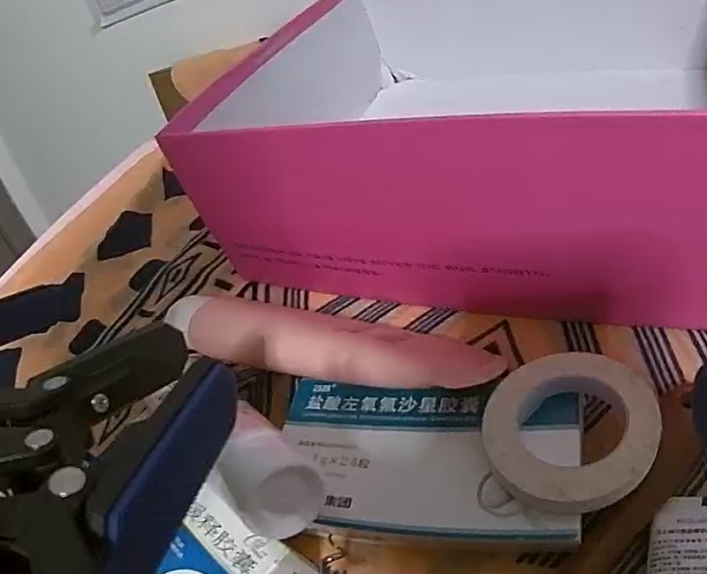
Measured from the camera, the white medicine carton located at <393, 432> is 19.8 centimetres away.
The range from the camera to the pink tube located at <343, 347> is 21.5 centimetres.
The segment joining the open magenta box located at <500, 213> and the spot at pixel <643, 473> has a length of 10.6 centimetres.
